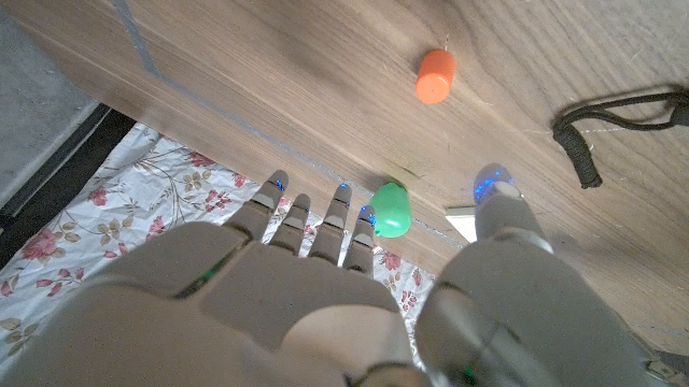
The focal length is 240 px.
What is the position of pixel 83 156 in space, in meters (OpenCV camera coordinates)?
(-0.579, -0.092, 0.526)

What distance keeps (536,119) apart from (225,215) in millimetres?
595

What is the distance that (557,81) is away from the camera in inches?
6.74

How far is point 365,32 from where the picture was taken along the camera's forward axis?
190 millimetres

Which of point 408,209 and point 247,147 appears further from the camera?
point 247,147

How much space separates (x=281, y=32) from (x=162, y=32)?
0.534ft

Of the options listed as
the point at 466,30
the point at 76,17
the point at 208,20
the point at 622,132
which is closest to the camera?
the point at 466,30

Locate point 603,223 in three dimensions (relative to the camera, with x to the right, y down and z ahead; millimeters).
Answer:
(296, 23, 280)

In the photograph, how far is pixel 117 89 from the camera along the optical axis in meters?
0.434

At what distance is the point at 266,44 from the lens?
0.234 metres

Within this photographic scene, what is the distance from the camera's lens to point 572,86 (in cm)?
17.1

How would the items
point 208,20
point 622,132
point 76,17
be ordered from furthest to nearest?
point 76,17 → point 208,20 → point 622,132

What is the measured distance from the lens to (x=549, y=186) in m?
0.261

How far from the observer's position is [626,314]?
1.588 feet

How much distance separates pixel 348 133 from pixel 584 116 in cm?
21.7

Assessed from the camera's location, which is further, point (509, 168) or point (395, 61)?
point (509, 168)

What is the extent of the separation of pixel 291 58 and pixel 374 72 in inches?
3.33

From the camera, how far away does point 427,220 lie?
0.441 metres

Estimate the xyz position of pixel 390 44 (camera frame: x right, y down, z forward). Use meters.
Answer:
(0.033, -0.115, 0.191)

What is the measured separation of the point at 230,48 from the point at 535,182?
35.3 cm

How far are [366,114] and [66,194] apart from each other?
64.9 cm

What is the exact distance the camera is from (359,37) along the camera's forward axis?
19.4cm

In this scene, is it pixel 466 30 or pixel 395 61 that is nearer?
pixel 466 30
